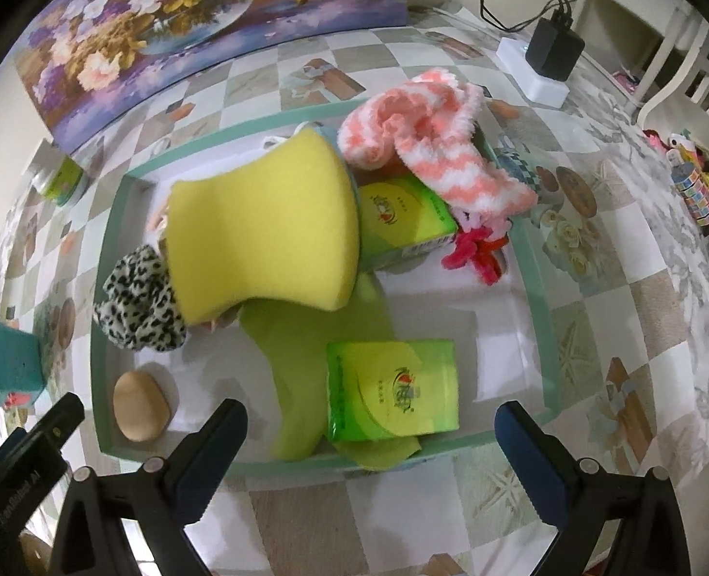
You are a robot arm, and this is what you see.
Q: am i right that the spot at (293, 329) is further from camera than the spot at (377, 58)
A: no
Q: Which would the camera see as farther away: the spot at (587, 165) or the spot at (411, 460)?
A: the spot at (587, 165)
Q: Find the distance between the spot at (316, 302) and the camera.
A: 11cm
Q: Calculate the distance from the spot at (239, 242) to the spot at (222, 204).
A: 2cm
